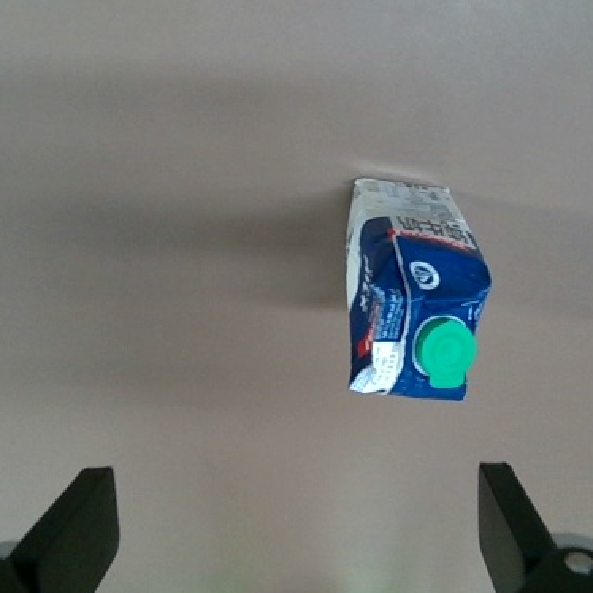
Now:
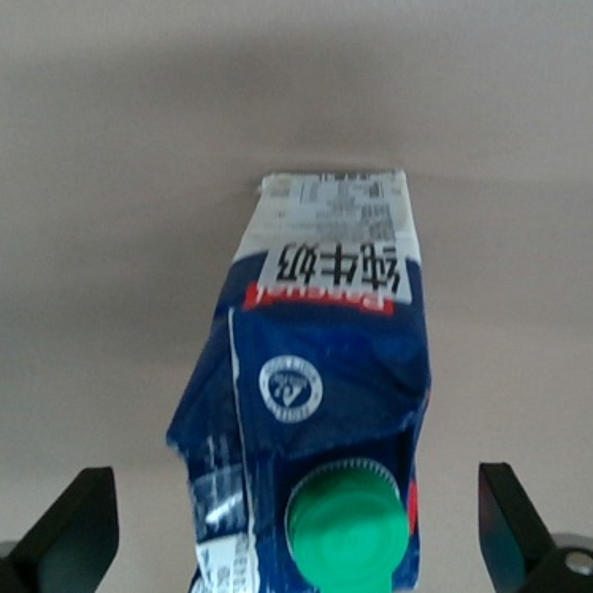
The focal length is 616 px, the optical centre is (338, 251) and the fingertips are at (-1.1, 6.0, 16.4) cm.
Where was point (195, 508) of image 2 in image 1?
[377, 323]
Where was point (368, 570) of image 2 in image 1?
[453, 368]
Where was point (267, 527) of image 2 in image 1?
[409, 338]
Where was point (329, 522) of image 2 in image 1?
[439, 340]
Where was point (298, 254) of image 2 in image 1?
[407, 220]
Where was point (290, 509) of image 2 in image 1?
[420, 332]
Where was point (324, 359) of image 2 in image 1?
[438, 265]
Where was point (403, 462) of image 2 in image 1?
[473, 321]
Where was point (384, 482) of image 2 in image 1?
[464, 328]
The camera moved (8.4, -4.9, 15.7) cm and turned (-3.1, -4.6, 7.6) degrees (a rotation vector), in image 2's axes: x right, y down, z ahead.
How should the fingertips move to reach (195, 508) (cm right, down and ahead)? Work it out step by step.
In image 1: (377, 323)
Lens distortion: small
With the camera's turn undone = (377, 323) rotated by (3.1, 4.6, -7.6) degrees = (434, 281)
Parallax in x = 434 − 195 = 239 px
Pixels from centre = 434 − 338 = 96 px
Depth = (focal length × move right − pixels from centre × move ahead) / parallax = (616 × 8.4 − 96 × 15.7) / 239 = (5174.4 − 1507.2) / 239 = 3667.2 / 239 = 15.3 cm
Right of the camera = (x − centre x) × depth / focal length = (195 − 338) × 15.3 / 616 = -3.6 cm
Down from the camera = (y − centre y) × depth / focal length = (508 − 251) × 15.3 / 616 = 6.4 cm
From the fingertips = (right, down, depth) − fingertips = (-3.6, 6.4, 15.3) − (-1.1, 6.0, 16.4) = (-2.5, 0.4, -1.1) cm
Between the fingers? maybe
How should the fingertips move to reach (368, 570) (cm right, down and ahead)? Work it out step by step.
In image 1: (453, 368)
Lens distortion: small
With the camera's turn undone = (453, 368) rotated by (3.1, 4.6, -7.6) degrees = (516, 316)
Parallax in y = 316 − 570 = -254 px
Pixels from centre = 316 − 251 = 65 px
Depth = (focal length × move down − pixels from centre × move ahead) / parallax = (616 × (-4.9) − 65 × 15.7) / (-254) = (-3018.4 − 1020.5) / (-254) = -4038.9 / (-254) = 15.9 cm
Right of the camera = (x − centre x) × depth / focal length = (368 − 338) × 15.9 / 616 = 0.8 cm
Down from the camera = (y − centre y) × depth / focal length = (570 − 251) × 15.9 / 616 = 8.2 cm
From the fingertips = (right, down, depth) − fingertips = (0.8, 8.2, 15.9) − (-1.1, 6.0, 16.4) = (1.9, 2.2, -0.5) cm
Between the fingers? no
